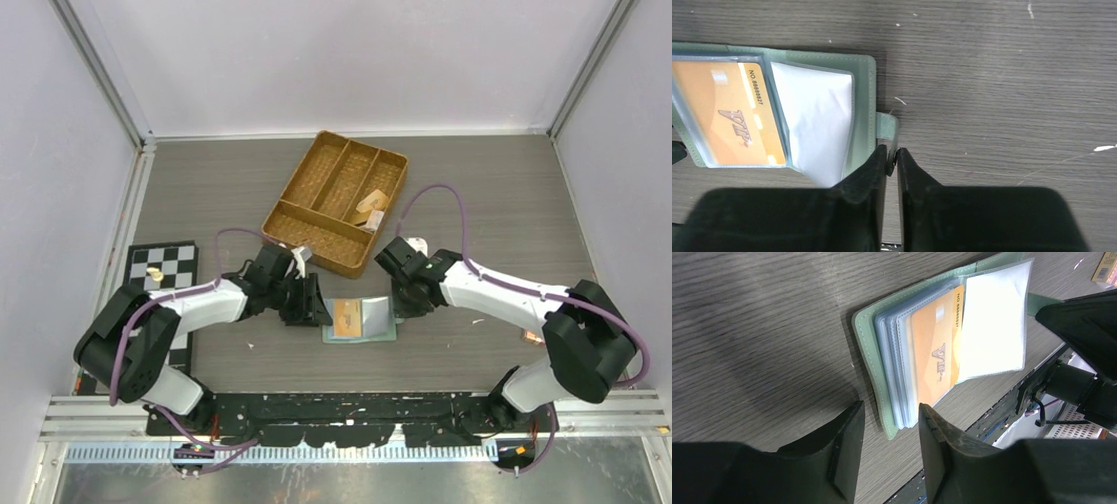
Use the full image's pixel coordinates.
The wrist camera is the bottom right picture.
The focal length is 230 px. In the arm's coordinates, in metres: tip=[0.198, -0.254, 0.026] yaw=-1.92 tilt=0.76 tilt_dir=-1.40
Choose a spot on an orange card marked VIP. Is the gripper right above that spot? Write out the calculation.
Orange card marked VIP: pixel (932, 357)
Going straight down, the gripper lands at: (883, 401)
Offset right in the picture ≈ 0.037 m
Offset up in the picture ≈ 0.025 m
Picture right, in the arm's axes = (cos(yaw), sin(yaw)) = (cos(-1.92), sin(-1.92)) = (-0.342, -0.940)
Picture up, in the arm's axes = (-sin(yaw), cos(yaw)) = (0.940, -0.342)
Move = offset right * picture right + offset up * picture up = 0.037 * (-0.342, -0.940) + 0.025 * (0.940, -0.342) = (0.011, -0.043) m
New position = tip + move = (0.198, -0.254) + (0.011, -0.043) = (0.209, -0.297) m
Length of the move = sqrt(0.011^2 + (-0.043)^2) = 0.044 m
Lined up (within 0.02 m)? 0.044 >= 0.02, so no
